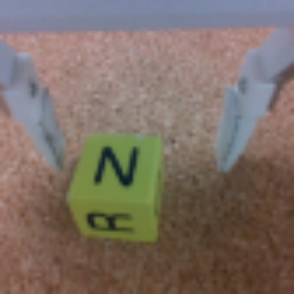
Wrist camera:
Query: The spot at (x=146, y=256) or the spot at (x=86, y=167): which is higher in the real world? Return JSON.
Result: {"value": "spot at (x=86, y=167)"}
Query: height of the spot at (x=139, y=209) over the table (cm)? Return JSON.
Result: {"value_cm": 2.9}
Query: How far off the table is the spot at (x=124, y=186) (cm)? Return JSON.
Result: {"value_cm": 3.4}
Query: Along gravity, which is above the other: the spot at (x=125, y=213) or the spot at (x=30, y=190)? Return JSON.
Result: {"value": "spot at (x=125, y=213)"}
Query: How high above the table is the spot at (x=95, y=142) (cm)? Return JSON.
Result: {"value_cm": 3.5}
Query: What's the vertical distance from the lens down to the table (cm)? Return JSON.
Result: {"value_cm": 15.4}
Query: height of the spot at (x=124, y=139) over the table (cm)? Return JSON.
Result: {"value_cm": 3.5}
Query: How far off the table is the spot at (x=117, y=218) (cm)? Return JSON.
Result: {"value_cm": 2.0}
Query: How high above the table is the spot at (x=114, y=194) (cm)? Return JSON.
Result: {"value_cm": 3.4}
